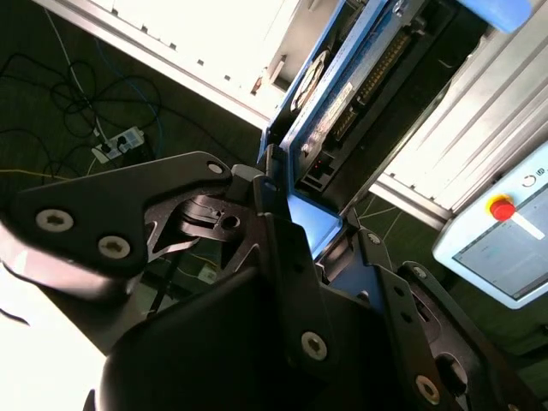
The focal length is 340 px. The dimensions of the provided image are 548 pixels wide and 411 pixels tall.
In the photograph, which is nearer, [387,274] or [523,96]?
[387,274]

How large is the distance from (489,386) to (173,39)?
47.2 centimetres

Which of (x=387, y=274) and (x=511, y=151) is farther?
(x=511, y=151)

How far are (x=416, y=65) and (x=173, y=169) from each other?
0.09 meters

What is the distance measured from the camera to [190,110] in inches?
52.33

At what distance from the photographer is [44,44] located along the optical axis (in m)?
1.23

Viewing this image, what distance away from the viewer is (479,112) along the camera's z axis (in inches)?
18.04

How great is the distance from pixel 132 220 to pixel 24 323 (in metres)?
0.03

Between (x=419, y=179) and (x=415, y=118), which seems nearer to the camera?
(x=415, y=118)

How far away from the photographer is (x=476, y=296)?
1675mm

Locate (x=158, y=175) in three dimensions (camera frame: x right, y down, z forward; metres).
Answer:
(-0.031, -0.008, 0.093)

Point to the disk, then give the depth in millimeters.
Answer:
(360, 86), 122 millimeters

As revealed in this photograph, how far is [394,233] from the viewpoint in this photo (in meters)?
1.59

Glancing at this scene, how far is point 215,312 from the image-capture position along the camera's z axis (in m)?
0.07

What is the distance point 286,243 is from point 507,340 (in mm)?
2285

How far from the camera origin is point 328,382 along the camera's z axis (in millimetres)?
62

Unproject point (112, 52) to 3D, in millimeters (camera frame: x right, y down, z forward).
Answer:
(-589, -556, 1234)

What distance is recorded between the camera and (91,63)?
1.26m
